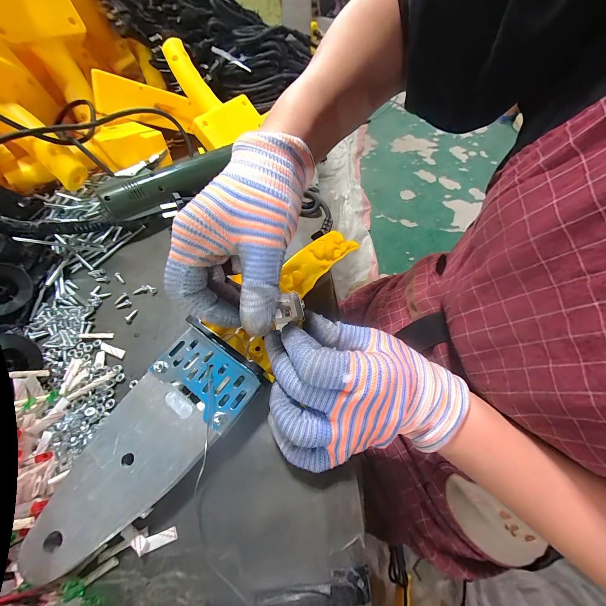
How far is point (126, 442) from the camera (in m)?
0.175
